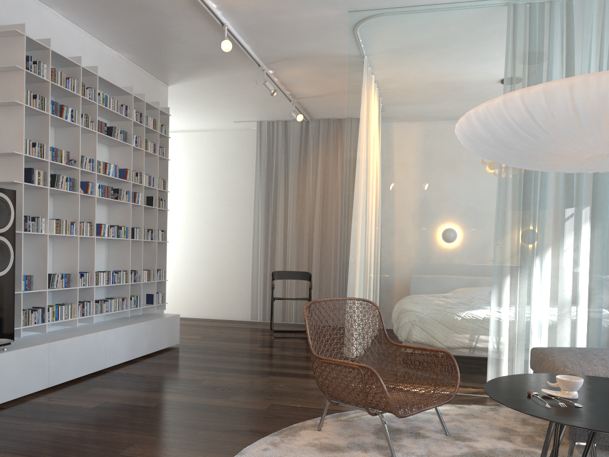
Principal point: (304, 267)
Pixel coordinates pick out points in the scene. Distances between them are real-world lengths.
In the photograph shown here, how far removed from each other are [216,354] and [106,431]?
2.22m

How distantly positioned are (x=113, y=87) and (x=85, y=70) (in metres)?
0.41

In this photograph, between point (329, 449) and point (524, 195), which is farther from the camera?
point (524, 195)

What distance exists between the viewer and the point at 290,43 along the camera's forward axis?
14.9 feet

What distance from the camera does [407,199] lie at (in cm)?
383

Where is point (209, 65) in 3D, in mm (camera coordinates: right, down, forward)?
(-920, -1967, 5100)

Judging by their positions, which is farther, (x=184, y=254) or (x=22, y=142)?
(x=184, y=254)

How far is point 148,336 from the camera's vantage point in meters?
4.86

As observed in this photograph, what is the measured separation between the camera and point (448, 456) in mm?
2541

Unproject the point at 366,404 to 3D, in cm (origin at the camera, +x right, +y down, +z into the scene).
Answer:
(30, 66, 255)

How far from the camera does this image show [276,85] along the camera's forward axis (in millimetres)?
5621

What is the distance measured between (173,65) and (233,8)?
1.44 metres

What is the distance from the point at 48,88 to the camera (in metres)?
3.69

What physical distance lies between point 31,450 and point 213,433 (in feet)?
2.87

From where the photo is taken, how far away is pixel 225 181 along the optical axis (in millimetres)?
7664

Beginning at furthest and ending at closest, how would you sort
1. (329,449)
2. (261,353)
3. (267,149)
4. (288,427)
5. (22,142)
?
(267,149), (261,353), (22,142), (288,427), (329,449)

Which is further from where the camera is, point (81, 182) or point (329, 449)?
point (81, 182)

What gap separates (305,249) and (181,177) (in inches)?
89.3

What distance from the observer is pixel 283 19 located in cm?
408

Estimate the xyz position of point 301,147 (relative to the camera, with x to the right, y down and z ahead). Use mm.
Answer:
(-36, -1608, 7038)

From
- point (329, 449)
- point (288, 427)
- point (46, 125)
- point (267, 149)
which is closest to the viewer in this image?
point (329, 449)

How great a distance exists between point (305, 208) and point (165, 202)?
87.7 inches

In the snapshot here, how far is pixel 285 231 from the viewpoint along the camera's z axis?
7112mm
